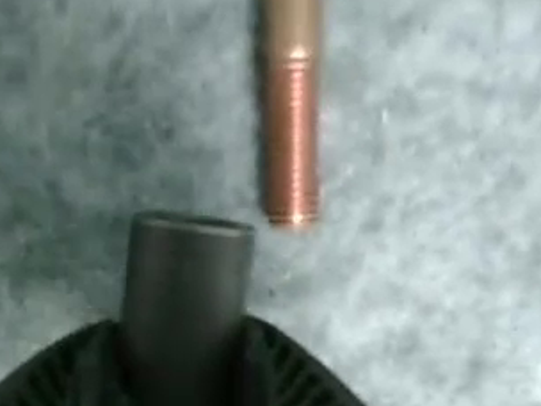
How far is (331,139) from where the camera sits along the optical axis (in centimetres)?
13.7

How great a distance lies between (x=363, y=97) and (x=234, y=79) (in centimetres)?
2.2

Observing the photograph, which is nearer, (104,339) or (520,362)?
(104,339)

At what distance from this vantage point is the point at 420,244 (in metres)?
0.139

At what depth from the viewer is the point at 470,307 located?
14.0cm

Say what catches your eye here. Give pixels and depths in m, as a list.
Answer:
- short black sleeve [187,276]: 0.112 m
- copper bolt [292,0]: 0.129 m

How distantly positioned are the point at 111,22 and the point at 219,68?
2.0 cm

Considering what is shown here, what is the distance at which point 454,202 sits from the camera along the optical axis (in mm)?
139

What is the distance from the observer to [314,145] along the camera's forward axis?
13.4 centimetres

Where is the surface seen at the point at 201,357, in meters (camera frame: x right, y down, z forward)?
(-0.010, 0.022, 0.114)

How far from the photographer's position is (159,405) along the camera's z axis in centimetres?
11.4

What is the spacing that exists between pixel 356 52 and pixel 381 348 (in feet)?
0.166

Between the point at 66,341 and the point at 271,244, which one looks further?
the point at 271,244

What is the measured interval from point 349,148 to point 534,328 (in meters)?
0.044

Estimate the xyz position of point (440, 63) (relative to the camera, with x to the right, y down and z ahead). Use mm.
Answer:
(29, -24, 138)

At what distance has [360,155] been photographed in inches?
5.41

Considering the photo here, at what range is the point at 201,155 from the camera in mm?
135
